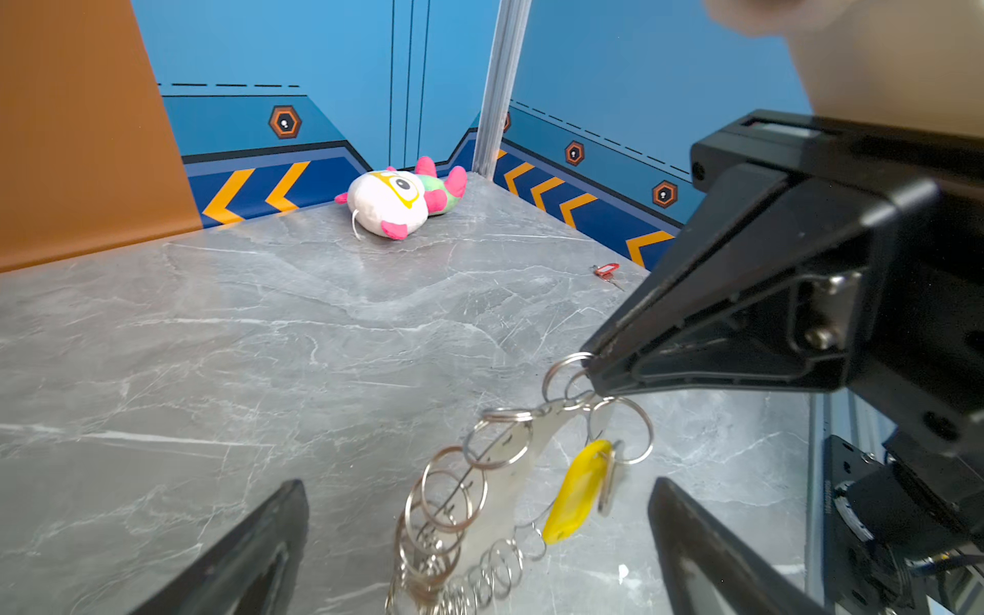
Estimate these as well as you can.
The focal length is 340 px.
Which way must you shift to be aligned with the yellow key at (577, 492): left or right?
Right.
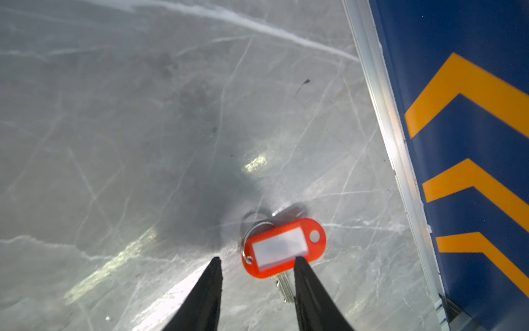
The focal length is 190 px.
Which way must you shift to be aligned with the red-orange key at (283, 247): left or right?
Right.
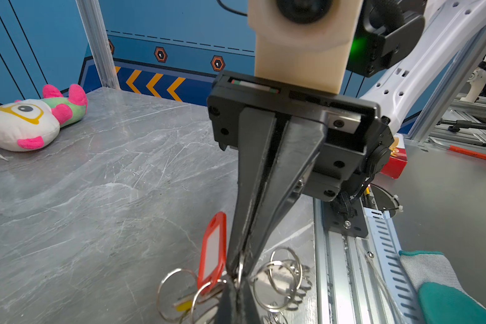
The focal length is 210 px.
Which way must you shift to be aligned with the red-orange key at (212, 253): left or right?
Left.
